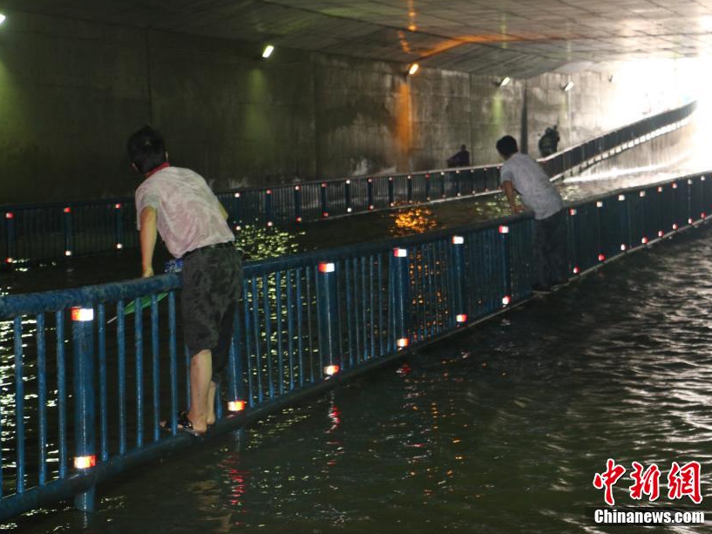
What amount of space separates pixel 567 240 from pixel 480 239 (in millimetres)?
3366

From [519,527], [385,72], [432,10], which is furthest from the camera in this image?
[385,72]

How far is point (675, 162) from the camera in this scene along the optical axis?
56707 millimetres

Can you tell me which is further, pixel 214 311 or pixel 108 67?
pixel 108 67

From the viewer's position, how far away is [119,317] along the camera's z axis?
21.0ft

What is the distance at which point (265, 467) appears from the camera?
6.56 metres

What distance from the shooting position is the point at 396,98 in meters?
40.6

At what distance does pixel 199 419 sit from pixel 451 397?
7.10ft

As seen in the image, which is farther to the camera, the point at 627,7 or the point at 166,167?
the point at 627,7

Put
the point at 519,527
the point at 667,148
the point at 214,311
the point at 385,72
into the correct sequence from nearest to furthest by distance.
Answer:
the point at 519,527 → the point at 214,311 → the point at 385,72 → the point at 667,148

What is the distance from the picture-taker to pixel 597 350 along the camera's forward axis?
10117mm

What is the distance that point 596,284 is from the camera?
1477cm

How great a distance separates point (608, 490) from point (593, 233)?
10.7 meters

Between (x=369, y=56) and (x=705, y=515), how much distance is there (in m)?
33.6

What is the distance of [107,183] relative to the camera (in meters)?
26.1

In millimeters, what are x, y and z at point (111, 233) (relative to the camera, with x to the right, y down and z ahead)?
(-4365, -592, 21346)

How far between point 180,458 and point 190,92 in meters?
23.0

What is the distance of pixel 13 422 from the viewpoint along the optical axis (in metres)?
7.83

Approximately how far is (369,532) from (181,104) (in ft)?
79.2

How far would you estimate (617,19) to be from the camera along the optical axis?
116 ft

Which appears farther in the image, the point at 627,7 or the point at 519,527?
the point at 627,7

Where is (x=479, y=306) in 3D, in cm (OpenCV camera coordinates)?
(123, 39, 1192)

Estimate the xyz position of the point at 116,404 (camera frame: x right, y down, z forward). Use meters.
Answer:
(-1.67, 0.96, 8.32)
